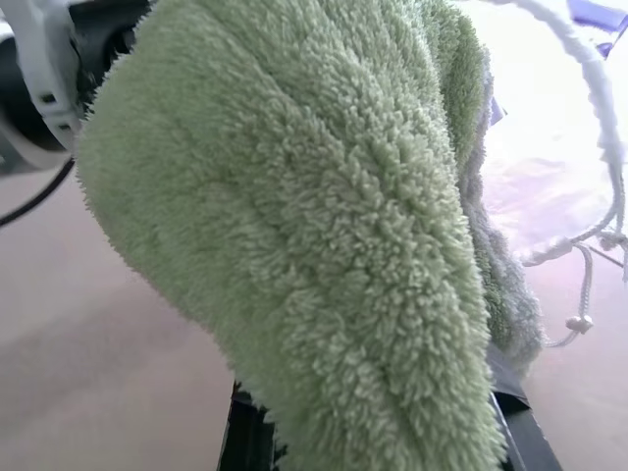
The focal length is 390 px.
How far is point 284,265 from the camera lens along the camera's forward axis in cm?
5.5

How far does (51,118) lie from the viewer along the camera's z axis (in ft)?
0.421

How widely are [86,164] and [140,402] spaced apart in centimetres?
19.7

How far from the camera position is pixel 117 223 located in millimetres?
62

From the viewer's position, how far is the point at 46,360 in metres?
0.250

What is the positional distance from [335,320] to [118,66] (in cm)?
5.2

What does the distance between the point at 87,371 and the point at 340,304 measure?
0.243 meters

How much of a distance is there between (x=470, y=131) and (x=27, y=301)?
32.9 centimetres

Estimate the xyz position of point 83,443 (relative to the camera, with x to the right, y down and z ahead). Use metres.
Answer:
(-0.121, 0.112, 0.207)

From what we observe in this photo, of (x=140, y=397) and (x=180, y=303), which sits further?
(x=140, y=397)

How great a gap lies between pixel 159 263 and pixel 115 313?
239 millimetres

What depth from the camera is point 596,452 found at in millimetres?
173

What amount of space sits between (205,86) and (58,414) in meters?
0.245

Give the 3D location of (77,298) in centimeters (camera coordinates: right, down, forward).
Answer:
(-17.1, 4.6, 28.3)

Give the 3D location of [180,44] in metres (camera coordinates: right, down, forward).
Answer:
(-0.019, -0.028, 0.056)

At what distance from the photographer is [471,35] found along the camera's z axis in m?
0.085

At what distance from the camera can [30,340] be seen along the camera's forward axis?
0.867 feet

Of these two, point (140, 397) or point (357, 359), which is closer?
point (357, 359)

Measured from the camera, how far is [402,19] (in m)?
0.060

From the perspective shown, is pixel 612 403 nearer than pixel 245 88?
No

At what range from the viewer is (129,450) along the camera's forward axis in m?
0.200
